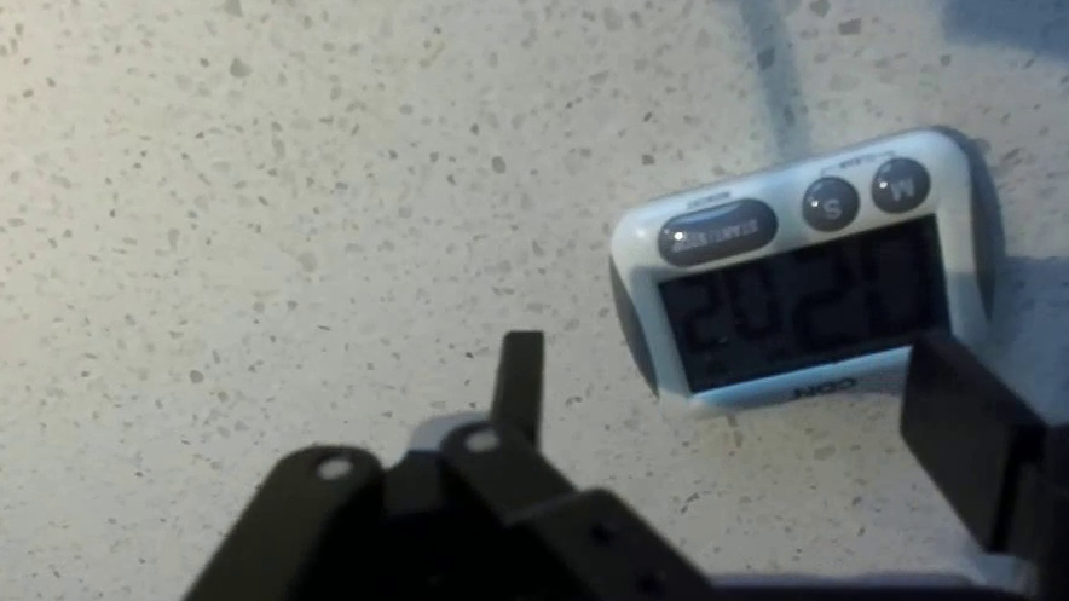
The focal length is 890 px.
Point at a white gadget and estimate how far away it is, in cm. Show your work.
Position in the image: (642, 259)
Opposite edges: (622, 330), (990, 232)
Span in the image = sqrt((990 - 622)^2 + (330 - 232)^2) = 381 px
True span ≈ 8.8 cm
Distance from the camera = focal length * true span / span in the image = 890 * 8.8 / 381 = 20.6 cm
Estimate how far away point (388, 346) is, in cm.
24.1
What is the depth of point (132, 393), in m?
0.254
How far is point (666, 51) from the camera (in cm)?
19.7
